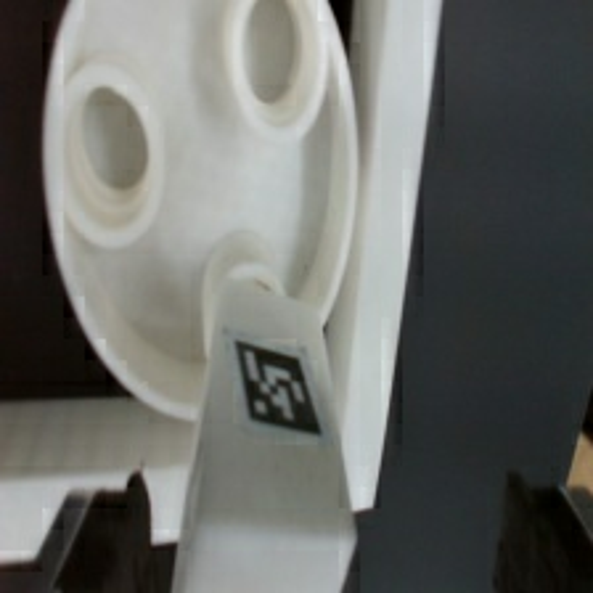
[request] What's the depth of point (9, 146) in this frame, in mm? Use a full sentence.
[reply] The camera sees point (9, 146) at a depth of 145 mm.
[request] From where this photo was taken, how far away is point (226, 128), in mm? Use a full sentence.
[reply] Point (226, 128) lies at roughly 157 mm from the camera.
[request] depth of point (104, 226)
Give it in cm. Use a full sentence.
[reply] The distance between the lens and point (104, 226) is 13.8 cm.
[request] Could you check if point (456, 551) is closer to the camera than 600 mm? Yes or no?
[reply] yes
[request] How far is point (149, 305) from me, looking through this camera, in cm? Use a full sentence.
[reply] Point (149, 305) is at a depth of 16.5 cm.
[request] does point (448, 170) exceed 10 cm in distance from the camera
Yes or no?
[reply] yes
